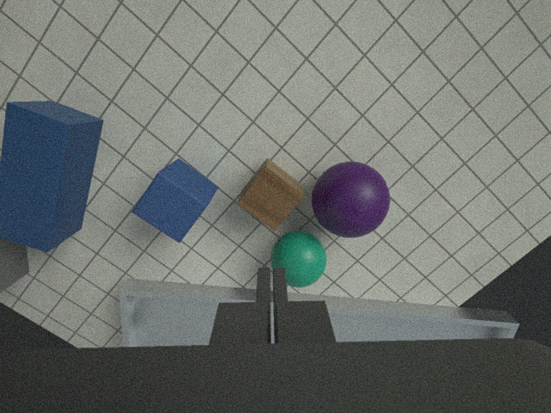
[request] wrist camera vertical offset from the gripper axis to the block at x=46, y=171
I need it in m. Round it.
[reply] Nudge it 0.03 m up.
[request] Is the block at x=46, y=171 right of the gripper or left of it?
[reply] Looks like left.
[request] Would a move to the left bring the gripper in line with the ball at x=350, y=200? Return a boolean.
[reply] False
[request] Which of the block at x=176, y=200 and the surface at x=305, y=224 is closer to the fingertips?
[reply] Looks like the block at x=176, y=200.
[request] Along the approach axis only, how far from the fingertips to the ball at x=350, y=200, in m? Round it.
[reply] Still 0.05 m.
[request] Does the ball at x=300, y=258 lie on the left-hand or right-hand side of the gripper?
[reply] Looks like right.
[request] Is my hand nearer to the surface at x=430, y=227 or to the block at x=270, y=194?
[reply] The block at x=270, y=194 is the nearer one.
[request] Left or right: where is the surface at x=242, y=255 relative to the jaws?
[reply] Should be left.
